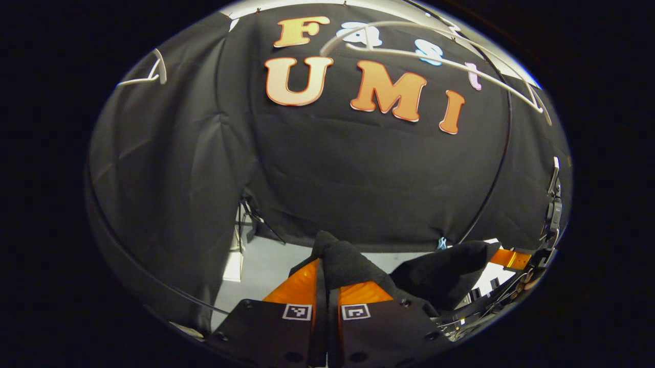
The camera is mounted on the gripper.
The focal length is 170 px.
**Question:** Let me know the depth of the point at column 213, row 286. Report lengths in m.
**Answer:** 0.628 metres.

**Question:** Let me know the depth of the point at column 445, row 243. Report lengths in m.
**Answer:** 1.031 metres.

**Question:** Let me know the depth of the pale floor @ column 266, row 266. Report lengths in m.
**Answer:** 0.923 metres.

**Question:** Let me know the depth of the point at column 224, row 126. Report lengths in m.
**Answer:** 0.638 metres.

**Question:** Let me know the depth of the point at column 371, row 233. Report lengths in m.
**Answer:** 1.125 metres.

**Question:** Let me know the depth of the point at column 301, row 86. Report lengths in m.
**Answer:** 0.593 metres.

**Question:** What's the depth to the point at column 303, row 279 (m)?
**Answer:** 0.098 metres.

